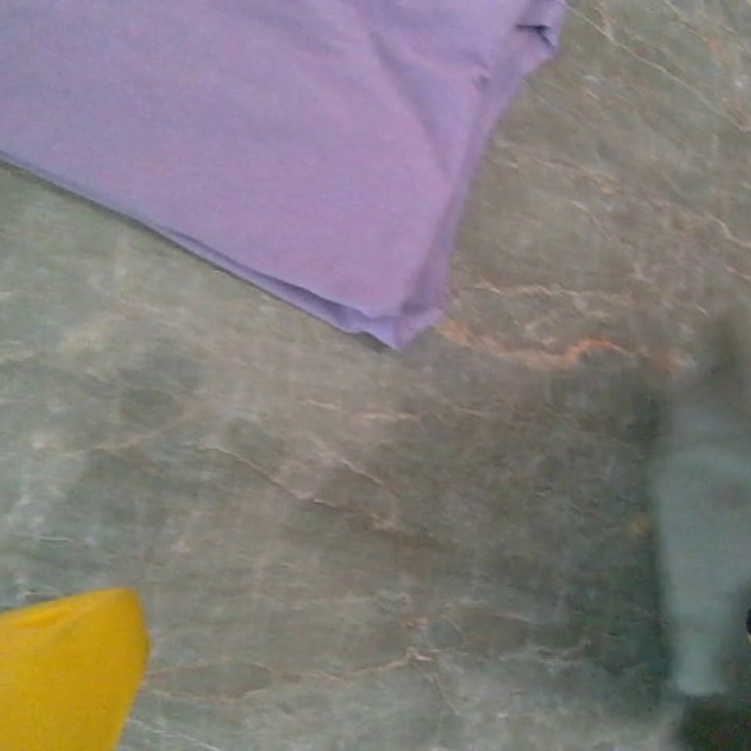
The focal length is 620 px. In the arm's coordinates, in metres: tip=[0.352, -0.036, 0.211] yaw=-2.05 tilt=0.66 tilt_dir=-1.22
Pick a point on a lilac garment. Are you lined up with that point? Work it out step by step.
Lilac garment: pixel (296, 140)
Going straight down, the gripper lands at: (242, 465)
Gap right in the picture: about 0.019 m
Gap up in the picture: about 0.139 m
Picture right, in the arm's axes = (cos(yaw), sin(yaw)) = (cos(-2.05), sin(-2.05)) = (-0.461, -0.887)
Picture up, in the arm's axes = (-sin(yaw), cos(yaw)) = (0.887, -0.461)
Move = gap right * picture right + gap up * picture up = 0.019 * (-0.461, -0.887) + 0.139 * (0.887, -0.461) = (0.115, -0.081) m
Goal = tip + move = (0.352, -0.036) + (0.115, -0.081) = (0.467, -0.117) m
Length of the move = sqrt(0.115^2 + (-0.081)^2) = 0.141 m
Lined up (within 0.02 m)? 0.141 >= 0.02, so no
